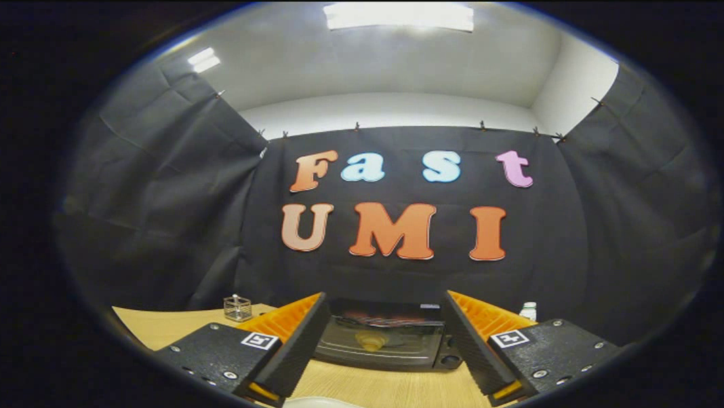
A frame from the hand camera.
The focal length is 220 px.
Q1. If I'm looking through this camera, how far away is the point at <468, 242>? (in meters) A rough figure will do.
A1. Roughly 0.81m.

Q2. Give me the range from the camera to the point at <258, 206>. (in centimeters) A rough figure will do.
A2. The depth is 118cm.

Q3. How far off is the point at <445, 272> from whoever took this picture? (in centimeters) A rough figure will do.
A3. About 79cm from the camera.

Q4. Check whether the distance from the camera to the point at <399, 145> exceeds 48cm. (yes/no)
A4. Yes

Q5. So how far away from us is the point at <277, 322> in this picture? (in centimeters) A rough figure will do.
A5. Estimated at 10cm.

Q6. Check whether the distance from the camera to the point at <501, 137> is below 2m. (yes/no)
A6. Yes

